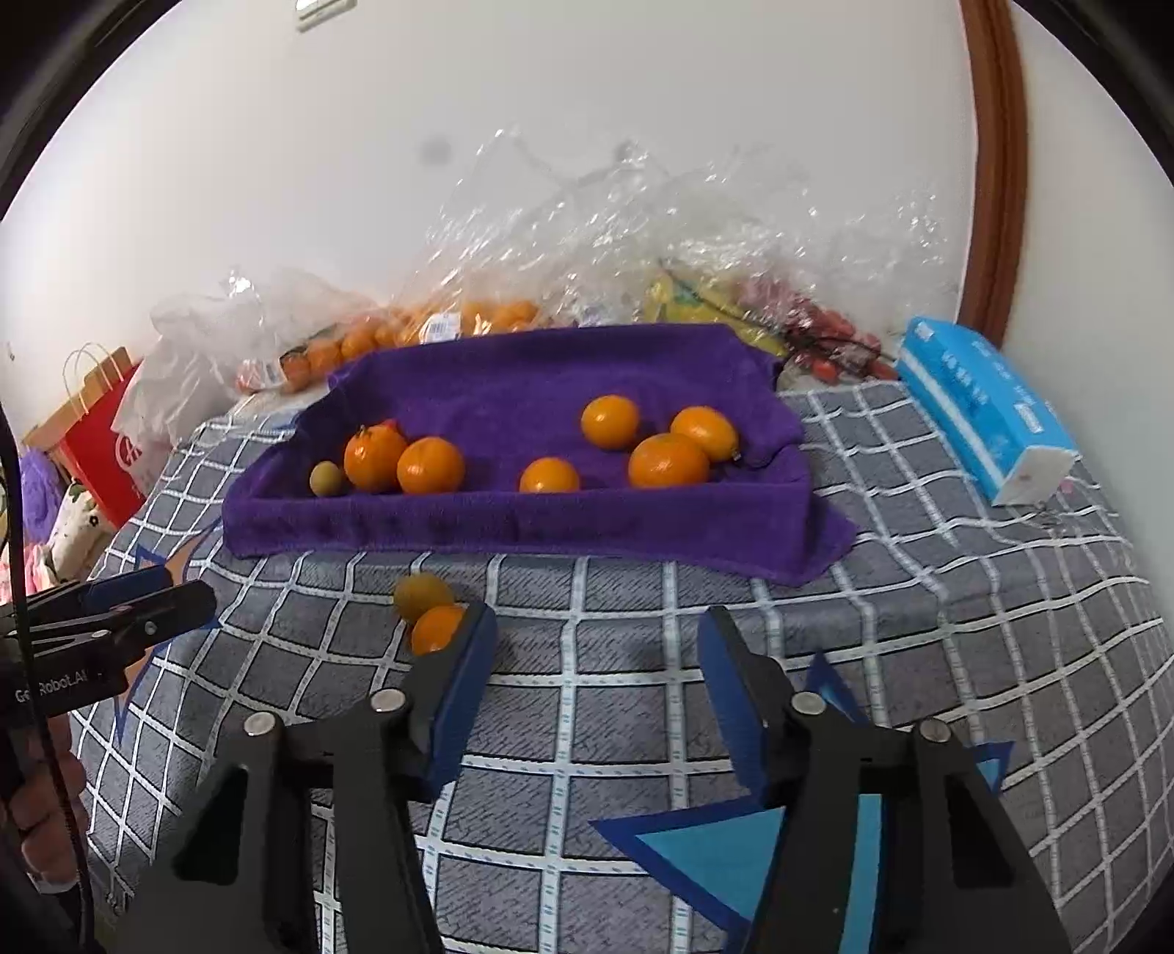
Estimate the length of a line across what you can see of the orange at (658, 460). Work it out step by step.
Physical size ≈ 4.2 cm
Opposite edges: (629, 460), (709, 460)
Size in the image = 709 - 629 = 80 px
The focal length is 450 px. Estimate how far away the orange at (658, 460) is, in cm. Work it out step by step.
Depth = focal length · physical size / size in the image = 450 · 4.2 / 80 = 23.6 cm
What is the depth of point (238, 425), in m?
0.37
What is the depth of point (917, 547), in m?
0.20
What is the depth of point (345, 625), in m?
0.20
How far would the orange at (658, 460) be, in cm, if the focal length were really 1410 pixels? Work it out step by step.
Depth = focal length · physical size / size in the image = 1410 · 4.2 / 80 = 74.0 cm
